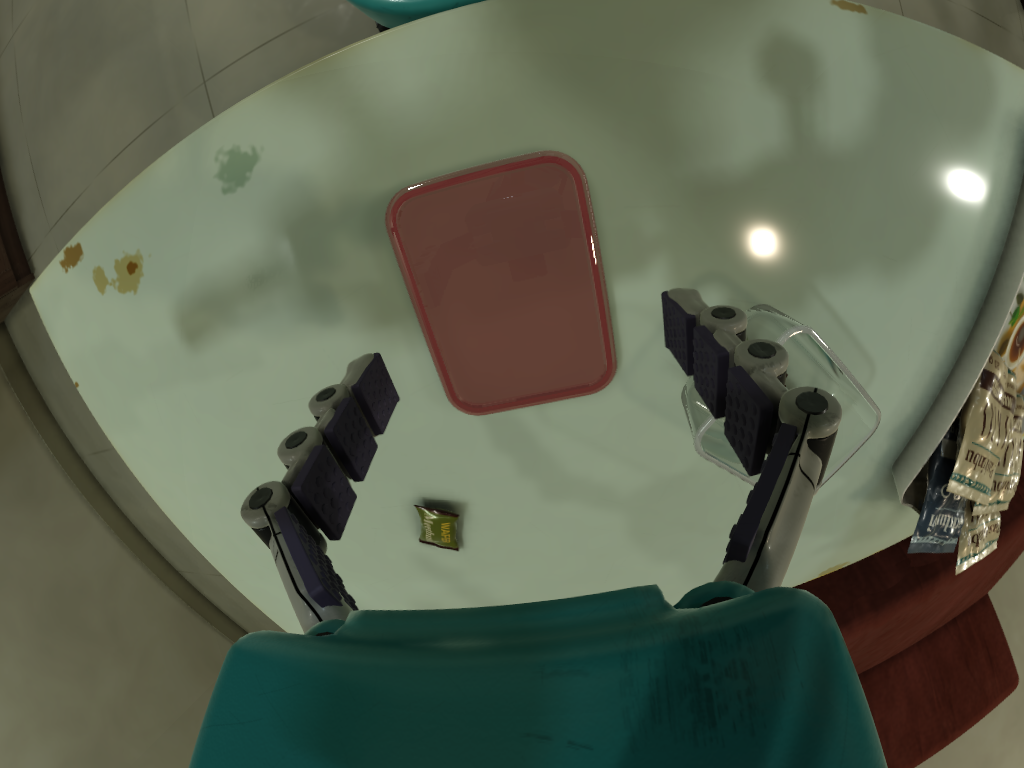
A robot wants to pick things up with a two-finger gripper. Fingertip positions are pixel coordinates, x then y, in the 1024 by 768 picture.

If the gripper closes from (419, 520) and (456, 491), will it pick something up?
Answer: No

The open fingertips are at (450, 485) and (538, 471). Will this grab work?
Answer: No

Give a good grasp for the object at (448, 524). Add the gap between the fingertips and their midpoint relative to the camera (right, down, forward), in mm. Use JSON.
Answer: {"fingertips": [[396, 516], [482, 527]], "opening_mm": 63, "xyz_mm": [-52, 100, 291]}

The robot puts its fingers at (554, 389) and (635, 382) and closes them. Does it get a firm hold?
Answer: No

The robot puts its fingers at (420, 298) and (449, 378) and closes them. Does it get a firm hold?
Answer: No

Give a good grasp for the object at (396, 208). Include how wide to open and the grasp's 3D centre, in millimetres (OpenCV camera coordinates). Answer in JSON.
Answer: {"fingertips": [[537, 296], [649, 289]], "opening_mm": 56, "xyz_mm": [40, -45, 200]}

